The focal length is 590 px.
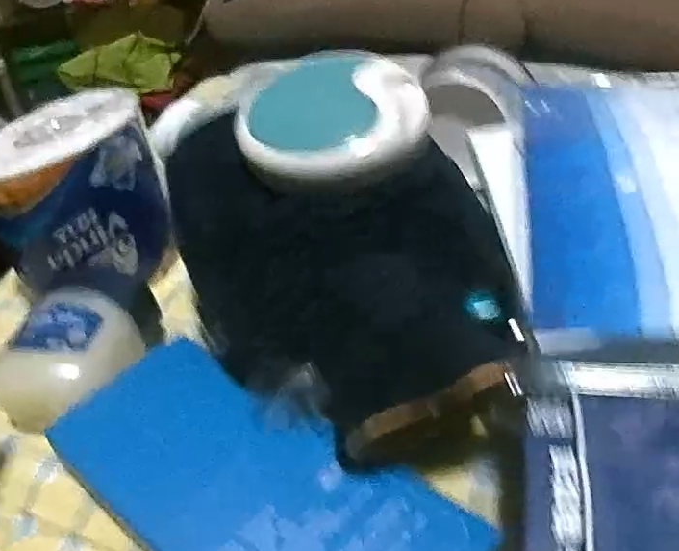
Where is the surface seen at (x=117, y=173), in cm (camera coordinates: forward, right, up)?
(28.8, -11.1, 5.5)

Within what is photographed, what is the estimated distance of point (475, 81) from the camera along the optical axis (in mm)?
275

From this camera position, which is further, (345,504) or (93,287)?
(93,287)

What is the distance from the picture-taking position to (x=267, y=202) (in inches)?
8.83

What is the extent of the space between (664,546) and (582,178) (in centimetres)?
12.9

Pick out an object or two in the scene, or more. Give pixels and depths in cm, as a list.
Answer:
- flat blue box (270,526): 17.2 cm
- jar (68,363): 23.3 cm
- long navy box (616,516): 13.6 cm

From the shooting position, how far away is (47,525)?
0.203 meters

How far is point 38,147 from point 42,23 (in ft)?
5.227

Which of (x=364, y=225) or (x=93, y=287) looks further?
(x=93, y=287)

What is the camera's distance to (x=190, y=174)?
0.256 meters

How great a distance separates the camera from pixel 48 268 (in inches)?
11.63

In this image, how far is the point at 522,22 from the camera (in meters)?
0.960

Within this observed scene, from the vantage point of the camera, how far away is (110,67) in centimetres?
126.4

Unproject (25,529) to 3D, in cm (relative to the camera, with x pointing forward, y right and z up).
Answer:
(20.1, -12.8, -10.0)

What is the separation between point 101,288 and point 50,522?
0.367 ft

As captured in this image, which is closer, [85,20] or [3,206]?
[3,206]

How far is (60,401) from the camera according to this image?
22.8 centimetres

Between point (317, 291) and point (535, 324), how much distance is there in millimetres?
72
